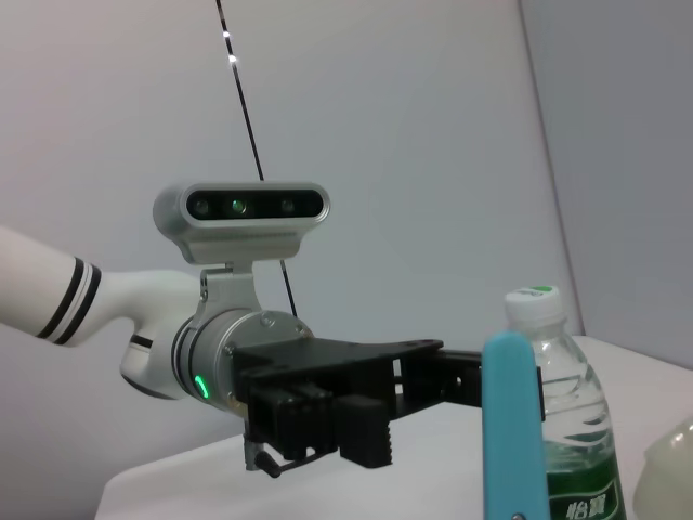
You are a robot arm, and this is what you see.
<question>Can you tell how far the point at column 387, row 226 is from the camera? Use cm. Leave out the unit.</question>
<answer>79.9</answer>
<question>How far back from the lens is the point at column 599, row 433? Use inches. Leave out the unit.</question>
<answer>14.4</answer>
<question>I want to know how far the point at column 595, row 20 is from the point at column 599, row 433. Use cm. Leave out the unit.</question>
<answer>47.2</answer>
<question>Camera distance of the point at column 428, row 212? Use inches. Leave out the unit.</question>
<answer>31.7</answer>
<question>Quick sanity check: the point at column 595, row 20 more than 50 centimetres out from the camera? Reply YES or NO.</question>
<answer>YES</answer>
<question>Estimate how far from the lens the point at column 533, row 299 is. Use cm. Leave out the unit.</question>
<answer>36.4</answer>
